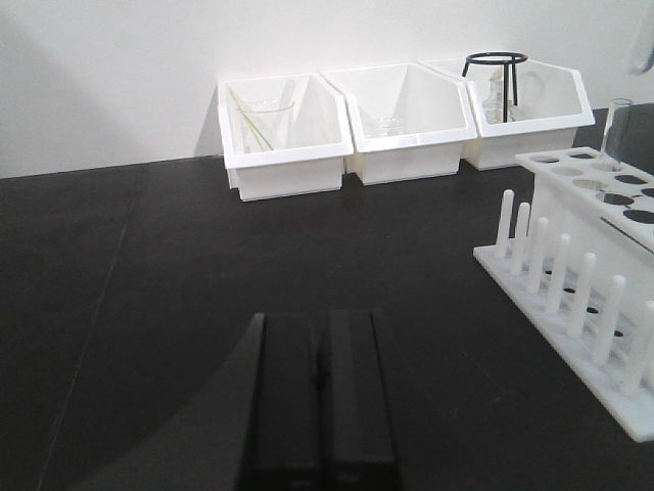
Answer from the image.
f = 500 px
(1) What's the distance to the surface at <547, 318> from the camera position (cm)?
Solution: 39.1 cm
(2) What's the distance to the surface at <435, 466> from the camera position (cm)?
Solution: 6.9 cm
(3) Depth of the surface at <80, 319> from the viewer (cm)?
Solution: 43.9 cm
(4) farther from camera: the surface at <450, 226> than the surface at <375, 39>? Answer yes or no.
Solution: No
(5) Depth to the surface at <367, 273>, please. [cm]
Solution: 47.7 cm
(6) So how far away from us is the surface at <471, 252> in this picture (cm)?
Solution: 50.0 cm
